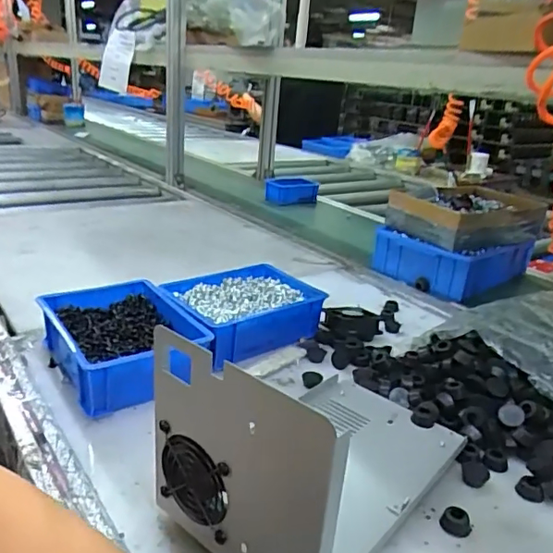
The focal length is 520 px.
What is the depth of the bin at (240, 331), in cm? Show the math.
Edges: (161, 285), (327, 296)
Real span ≈ 23.5 cm
Apparent span = √((327 - 161)² + (296 - 285)²) = 166 px
Distance from the camera = focal length × real span / apparent span = 520 × 23.5 / 166 = 73.6 cm
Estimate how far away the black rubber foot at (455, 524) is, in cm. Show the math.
Edges: (439, 522), (470, 522)
Real span ≈ 2.6 cm
Apparent span = 470 - 439 = 31 px
Distance from the camera = focal length × real span / apparent span = 520 × 2.6 / 31 = 43.6 cm
